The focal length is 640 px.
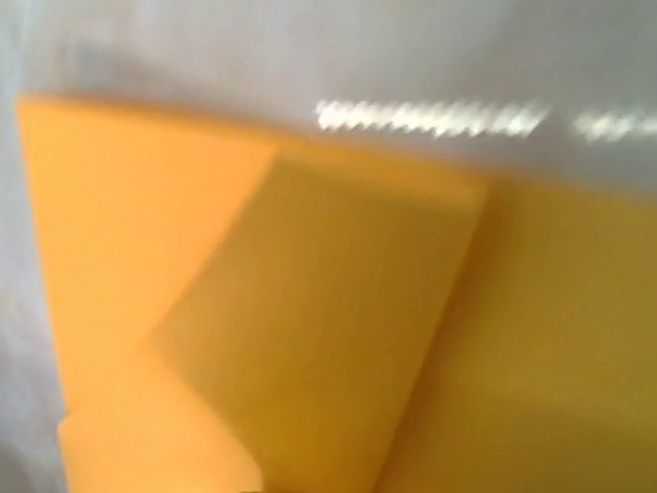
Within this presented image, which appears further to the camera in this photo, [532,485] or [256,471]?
[256,471]

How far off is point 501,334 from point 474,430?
12mm

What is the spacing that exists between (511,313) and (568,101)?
2.1 cm

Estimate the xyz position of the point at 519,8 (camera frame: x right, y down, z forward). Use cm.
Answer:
(1.7, -2.1, 6.0)

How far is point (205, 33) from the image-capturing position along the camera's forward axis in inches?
3.19

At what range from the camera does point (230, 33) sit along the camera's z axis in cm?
7.9

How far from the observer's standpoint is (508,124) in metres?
0.06

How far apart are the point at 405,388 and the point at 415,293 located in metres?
0.01

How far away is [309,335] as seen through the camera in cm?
7.9

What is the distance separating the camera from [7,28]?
0.339 feet

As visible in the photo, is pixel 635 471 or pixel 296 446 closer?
pixel 635 471

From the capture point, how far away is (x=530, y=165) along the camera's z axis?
6.3cm

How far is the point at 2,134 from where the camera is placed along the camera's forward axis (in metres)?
0.11

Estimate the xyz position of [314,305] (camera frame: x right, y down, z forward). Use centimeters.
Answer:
(-0.2, 0.7, 7.7)

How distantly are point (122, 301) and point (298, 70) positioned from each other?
1.83 inches

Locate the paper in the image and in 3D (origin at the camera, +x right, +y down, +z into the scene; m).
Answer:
(152,212), at (-0.025, -0.005, 0.088)

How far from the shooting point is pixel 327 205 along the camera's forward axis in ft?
0.24
